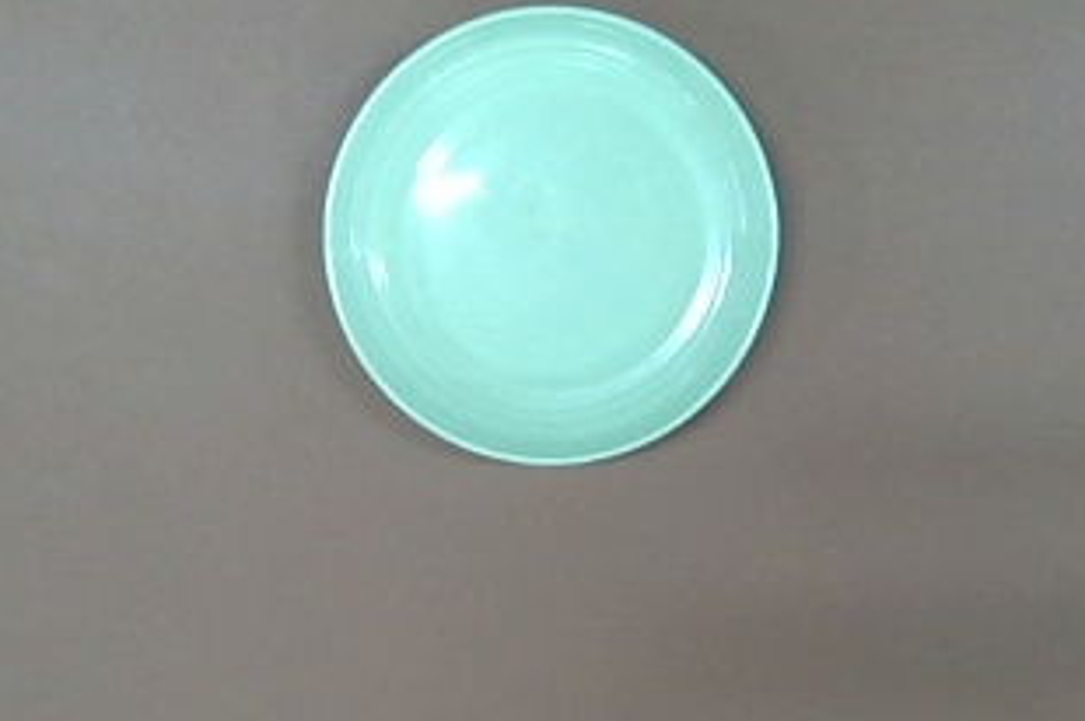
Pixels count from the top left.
The true width of the green plate at [547, 197] is 20.0 centimetres.
The camera sees the green plate at [547, 197] at a depth of 61.7 centimetres.
